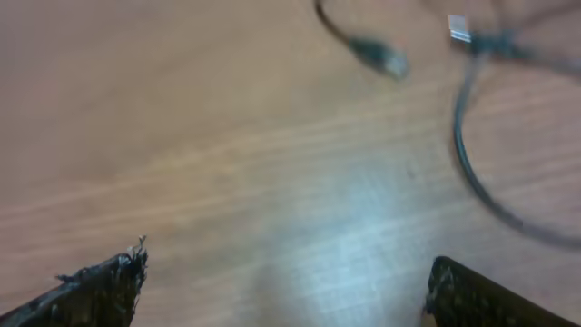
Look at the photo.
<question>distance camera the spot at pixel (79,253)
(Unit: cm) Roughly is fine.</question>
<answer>About 21 cm from the camera.</answer>
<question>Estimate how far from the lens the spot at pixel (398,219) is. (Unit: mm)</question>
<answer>Close to 159 mm.</answer>
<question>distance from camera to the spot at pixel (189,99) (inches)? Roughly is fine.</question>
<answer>The camera is 10 in from the spot at pixel (189,99).</answer>
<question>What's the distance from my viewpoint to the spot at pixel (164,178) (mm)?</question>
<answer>Looks like 216 mm.</answer>
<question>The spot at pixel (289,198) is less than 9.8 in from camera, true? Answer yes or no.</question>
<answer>yes</answer>
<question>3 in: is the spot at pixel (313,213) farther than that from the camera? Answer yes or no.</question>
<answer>yes</answer>
